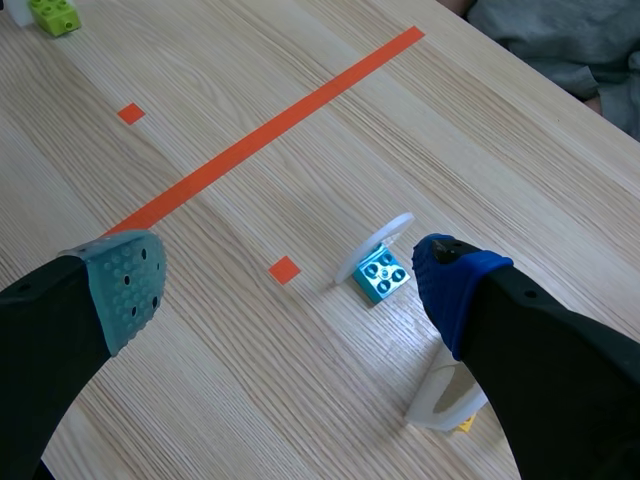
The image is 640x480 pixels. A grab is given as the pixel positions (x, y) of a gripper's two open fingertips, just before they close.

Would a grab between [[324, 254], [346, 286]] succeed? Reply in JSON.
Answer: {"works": false, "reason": "misses"}

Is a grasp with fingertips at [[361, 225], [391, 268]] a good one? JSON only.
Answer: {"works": true}

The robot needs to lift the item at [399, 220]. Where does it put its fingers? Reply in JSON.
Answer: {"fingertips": [[365, 229], [389, 261]]}

